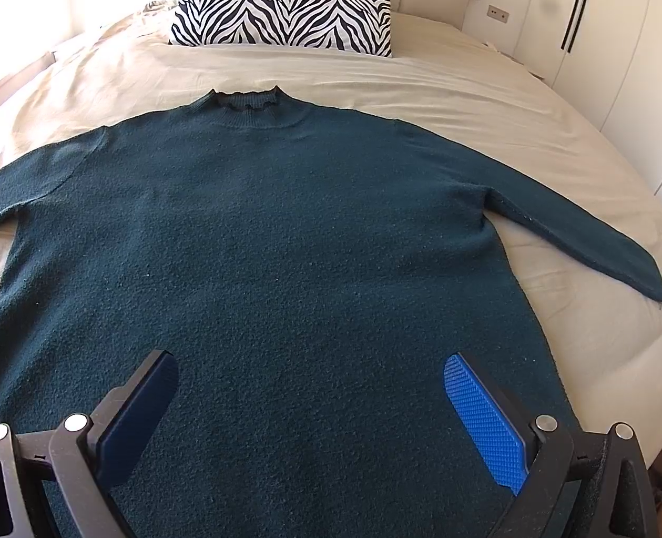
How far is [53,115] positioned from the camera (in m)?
0.347

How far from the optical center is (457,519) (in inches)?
5.23

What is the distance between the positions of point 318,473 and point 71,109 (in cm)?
60.6

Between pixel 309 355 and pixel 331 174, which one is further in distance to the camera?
pixel 331 174

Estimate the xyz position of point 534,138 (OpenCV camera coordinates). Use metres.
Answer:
(0.384, -0.240, 0.485)

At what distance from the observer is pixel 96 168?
0.265 meters

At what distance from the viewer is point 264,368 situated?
18.2 cm

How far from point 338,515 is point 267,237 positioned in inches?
7.73

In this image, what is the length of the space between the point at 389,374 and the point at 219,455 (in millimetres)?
110

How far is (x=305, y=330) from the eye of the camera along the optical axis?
202mm

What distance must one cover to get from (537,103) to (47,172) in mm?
997

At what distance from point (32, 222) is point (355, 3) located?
0.769m

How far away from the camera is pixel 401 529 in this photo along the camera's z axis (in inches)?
5.07

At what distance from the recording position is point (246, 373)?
0.585 feet

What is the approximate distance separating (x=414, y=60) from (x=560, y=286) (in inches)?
26.02

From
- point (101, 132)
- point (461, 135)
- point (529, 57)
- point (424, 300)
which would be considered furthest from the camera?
point (529, 57)

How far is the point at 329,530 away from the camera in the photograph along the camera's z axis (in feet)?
0.416

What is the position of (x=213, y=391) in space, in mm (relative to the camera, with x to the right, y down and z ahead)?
(-66, 70, 169)

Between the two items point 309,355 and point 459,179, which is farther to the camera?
point 459,179

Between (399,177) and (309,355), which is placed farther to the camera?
(399,177)

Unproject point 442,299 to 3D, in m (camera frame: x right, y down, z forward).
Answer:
(0.082, 0.022, 0.228)

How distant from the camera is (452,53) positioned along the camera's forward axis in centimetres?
81.1

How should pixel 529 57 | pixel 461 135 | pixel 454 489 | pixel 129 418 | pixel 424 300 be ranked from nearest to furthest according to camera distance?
pixel 129 418
pixel 454 489
pixel 424 300
pixel 461 135
pixel 529 57
